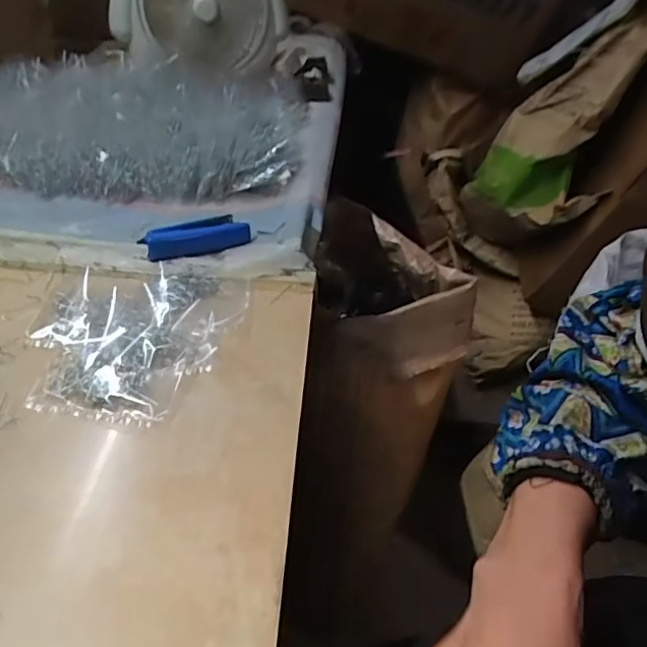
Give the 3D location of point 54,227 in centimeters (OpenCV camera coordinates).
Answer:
(-26.9, -9.6, 57.2)

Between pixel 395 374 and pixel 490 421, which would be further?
pixel 490 421

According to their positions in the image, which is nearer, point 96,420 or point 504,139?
point 96,420

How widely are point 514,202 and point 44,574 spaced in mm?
959

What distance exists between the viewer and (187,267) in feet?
1.709

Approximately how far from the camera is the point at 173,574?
306 millimetres

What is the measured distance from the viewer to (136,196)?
62.2cm

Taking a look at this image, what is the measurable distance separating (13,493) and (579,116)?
996mm

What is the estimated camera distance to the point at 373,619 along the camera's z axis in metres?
1.041

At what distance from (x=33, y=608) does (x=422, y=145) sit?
1394mm

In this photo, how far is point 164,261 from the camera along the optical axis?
52.3 cm

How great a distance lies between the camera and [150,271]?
51.8 centimetres

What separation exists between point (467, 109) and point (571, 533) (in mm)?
1316

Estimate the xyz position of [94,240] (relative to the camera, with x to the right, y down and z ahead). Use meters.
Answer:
(-0.225, -0.081, 0.561)

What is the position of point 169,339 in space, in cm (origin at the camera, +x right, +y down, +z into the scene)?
(-11.9, 1.2, 44.0)

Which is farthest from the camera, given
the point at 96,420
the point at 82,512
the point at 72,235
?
the point at 72,235

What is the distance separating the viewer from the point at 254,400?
16.42 inches

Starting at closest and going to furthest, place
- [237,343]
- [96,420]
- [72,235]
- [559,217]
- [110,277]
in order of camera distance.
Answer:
[96,420] < [237,343] < [110,277] < [72,235] < [559,217]

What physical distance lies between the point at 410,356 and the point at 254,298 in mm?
371

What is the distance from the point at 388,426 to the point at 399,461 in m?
0.071

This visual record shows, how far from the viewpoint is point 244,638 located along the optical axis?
28.4 centimetres

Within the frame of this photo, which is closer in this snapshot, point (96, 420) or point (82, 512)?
point (82, 512)

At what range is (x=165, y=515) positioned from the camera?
0.336 metres
